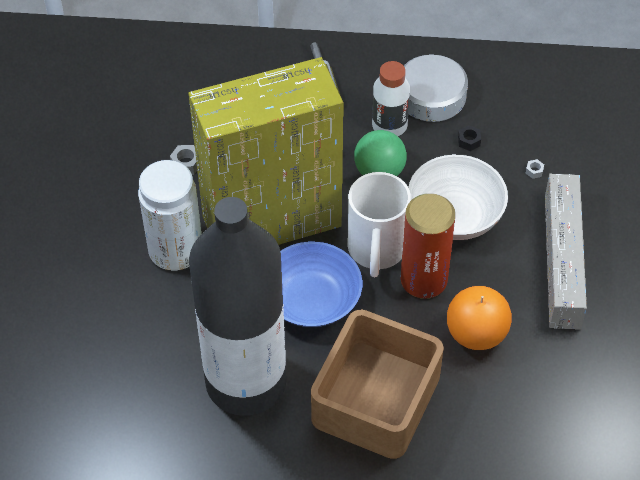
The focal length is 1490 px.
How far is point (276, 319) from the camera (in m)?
1.465
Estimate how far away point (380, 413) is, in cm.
158.0
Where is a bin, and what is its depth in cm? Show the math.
Location: (376, 383)
Edges: (348, 441), (402, 325)
Apparent size = √((402 - 348)² + (441 - 325)²) = 128 px
Real size ≈ 13.5 cm
Depth = focal length · real size / apparent size = 1490 · 13.5 / 128 = 157.1 cm
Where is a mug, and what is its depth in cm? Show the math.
Location: (375, 235)
Edges: (372, 276), (382, 172)
Apparent size = √((382 - 372)² + (276 - 172)²) = 104 px
Real size ≈ 11.8 cm
Depth = focal length · real size / apparent size = 1490 · 11.8 / 104 = 169.1 cm
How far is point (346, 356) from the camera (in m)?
1.610
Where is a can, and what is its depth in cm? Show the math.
Location: (427, 245)
Edges: (403, 244), (451, 247)
Apparent size = √((451 - 403)² + (247 - 244)²) = 48 px
Real size ≈ 5.1 cm
Depth = focal length · real size / apparent size = 1490 · 5.1 / 48 = 158.3 cm
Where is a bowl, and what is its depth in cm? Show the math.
Location: (465, 191)
Edges: (428, 161), (494, 224)
Apparent size = √((494 - 428)² + (224 - 161)²) = 91 px
Real size ≈ 10.6 cm
Depth = focal length · real size / apparent size = 1490 · 10.6 / 91 = 173.6 cm
